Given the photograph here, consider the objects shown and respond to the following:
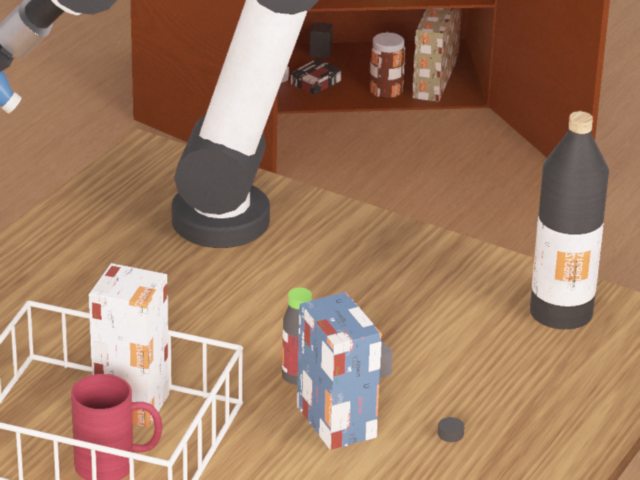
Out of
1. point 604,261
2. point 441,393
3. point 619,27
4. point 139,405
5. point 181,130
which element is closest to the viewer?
point 139,405

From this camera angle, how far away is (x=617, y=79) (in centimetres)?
492.1

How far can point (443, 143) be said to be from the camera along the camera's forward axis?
4668 millimetres

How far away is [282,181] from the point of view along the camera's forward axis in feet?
10.947

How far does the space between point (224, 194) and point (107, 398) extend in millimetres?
487

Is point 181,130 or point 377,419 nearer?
point 377,419

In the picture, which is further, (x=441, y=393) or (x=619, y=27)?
(x=619, y=27)

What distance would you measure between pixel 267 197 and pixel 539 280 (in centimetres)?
45.6

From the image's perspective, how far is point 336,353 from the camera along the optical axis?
2.714m

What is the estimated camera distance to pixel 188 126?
15.144 feet

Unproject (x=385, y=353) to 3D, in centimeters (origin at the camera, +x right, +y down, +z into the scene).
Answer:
(8.6, 15.0, 290.9)

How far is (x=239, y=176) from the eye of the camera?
3116mm

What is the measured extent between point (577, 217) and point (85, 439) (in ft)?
2.375

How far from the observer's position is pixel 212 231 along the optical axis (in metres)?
3.160

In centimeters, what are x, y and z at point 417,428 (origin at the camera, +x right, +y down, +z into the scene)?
(12.5, 24.3, 283.7)

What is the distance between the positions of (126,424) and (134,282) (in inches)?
7.21

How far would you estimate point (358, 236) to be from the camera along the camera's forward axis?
3214mm
